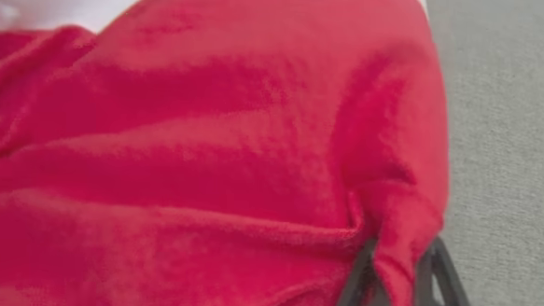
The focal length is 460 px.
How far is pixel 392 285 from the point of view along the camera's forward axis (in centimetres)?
8.1

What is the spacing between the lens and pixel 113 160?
0.419 feet

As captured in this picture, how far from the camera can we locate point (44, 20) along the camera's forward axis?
0.568ft

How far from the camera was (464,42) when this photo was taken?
0.743ft

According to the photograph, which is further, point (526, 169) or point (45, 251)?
point (526, 169)

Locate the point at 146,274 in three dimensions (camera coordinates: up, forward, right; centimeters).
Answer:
(-2.8, 11.4, -2.8)

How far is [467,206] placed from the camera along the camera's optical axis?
16.2 centimetres

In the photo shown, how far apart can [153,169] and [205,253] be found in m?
0.026

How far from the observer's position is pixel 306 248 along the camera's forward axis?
0.108 meters

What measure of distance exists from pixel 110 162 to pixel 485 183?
0.130 meters

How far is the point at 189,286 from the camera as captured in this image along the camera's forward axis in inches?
4.36

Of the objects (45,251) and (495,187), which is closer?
(45,251)

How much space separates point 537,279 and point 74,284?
144 mm

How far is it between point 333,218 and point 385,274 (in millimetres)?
28

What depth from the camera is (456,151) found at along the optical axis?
0.178m

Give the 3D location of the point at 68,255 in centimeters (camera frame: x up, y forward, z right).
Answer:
(-2.5, 12.3, -4.8)
